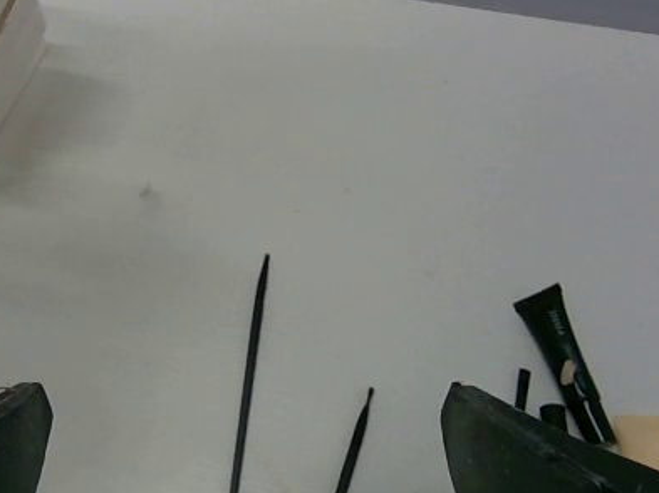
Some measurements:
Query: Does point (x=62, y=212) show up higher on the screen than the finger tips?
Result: Yes
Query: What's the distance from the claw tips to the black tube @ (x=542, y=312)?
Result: Roughly 11.6 in
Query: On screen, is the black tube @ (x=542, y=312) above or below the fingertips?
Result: Above
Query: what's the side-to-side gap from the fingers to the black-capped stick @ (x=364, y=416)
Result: 2.7 in right
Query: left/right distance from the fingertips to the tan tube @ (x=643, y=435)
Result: 8.5 in right
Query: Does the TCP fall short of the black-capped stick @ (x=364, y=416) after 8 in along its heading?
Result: No
